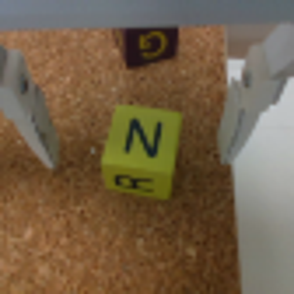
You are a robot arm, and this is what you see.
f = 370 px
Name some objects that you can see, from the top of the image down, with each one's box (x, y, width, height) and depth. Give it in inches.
1. dark maroon letter cube: [116, 28, 62, 38], 9.0 in
2. yellow letter cube: [102, 105, 80, 95], 6.9 in

